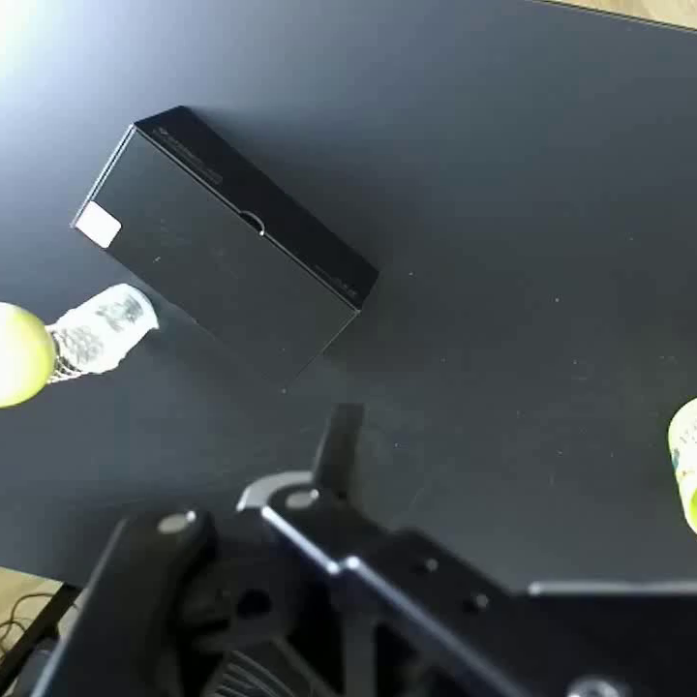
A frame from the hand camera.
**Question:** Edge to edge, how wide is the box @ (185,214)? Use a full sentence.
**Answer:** Width-wise, the box @ (185,214) comes in at 120 mm.

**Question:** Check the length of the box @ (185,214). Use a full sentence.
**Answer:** The true length of the box @ (185,214), not its pixel size, is 199 mm.

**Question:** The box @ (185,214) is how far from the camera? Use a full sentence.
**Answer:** The box @ (185,214) is at a depth of 505 mm.

